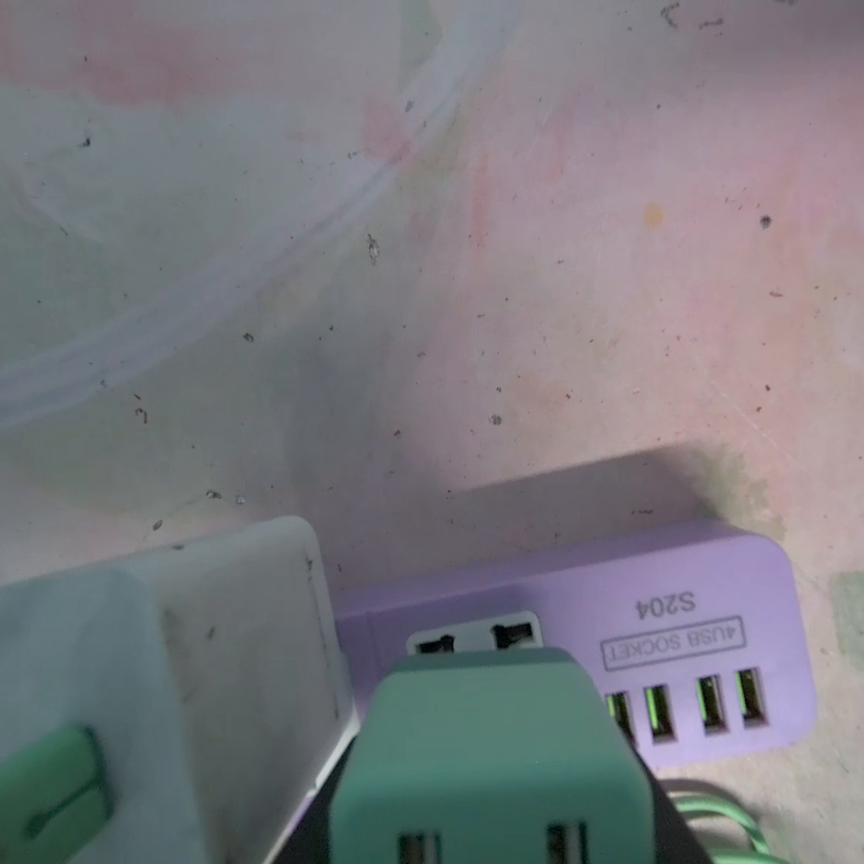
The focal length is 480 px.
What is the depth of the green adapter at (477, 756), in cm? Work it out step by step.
Physical size ≈ 3.8 cm
Edge pixels: (348, 756), (636, 756)
Size in pixels = 636 − 348 = 288 px
Distance from the camera = focal length × physical size / size in pixels = 480 × 3.8 / 288 = 6.3 cm
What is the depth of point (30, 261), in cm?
15.4
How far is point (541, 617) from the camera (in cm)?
11.9
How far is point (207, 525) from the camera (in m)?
0.153
